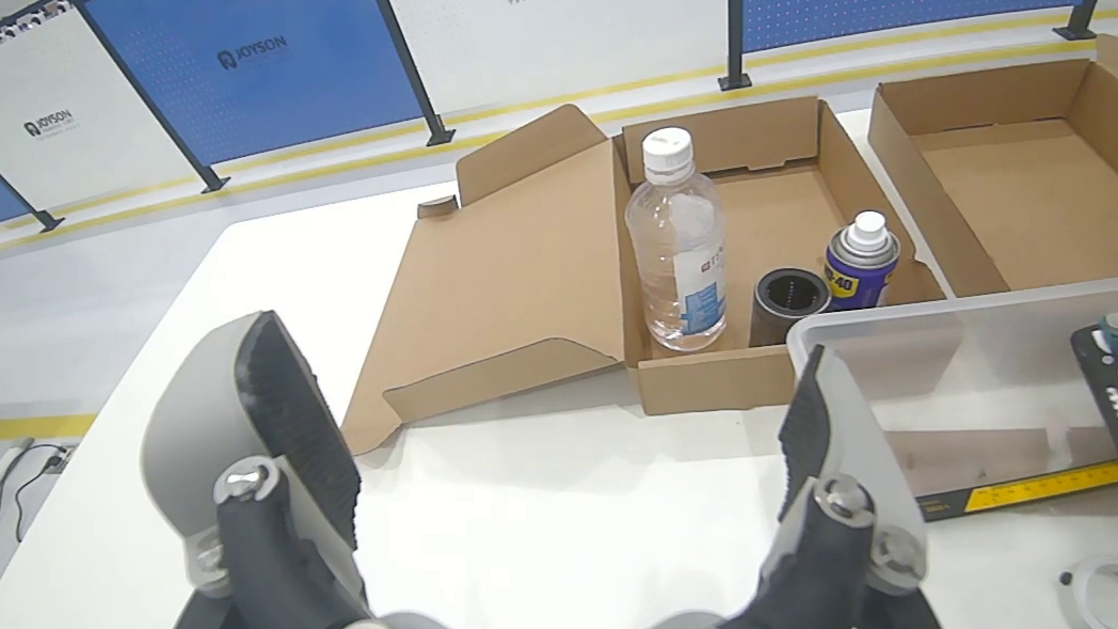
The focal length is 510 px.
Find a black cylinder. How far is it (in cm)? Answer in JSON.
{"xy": [782, 304], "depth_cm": 37.1}
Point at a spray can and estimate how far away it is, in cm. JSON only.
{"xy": [862, 262], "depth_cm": 33.1}
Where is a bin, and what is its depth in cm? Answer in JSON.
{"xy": [945, 312], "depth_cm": 29.0}
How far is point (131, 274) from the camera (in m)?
2.576
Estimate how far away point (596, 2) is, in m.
2.208
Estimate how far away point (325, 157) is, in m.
2.859
